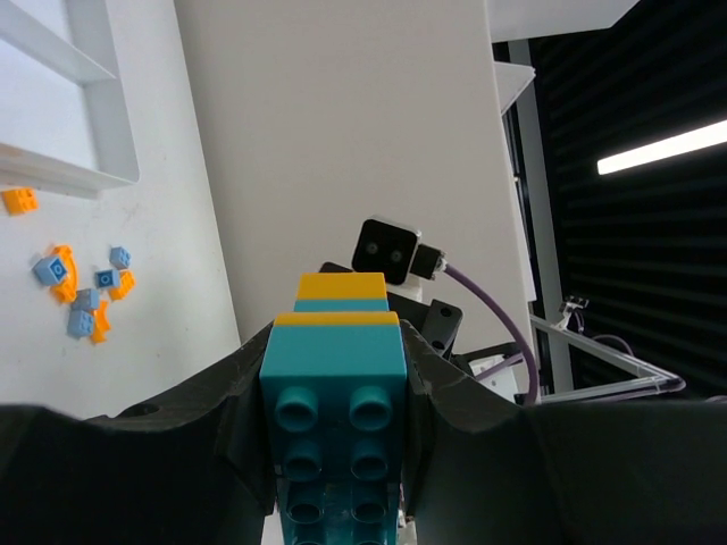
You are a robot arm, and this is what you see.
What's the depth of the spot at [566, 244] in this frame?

363.8 centimeters.

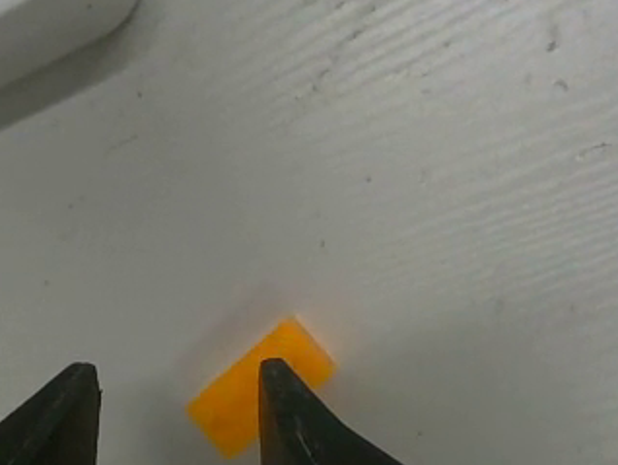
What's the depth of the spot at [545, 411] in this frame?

17.0 centimeters.

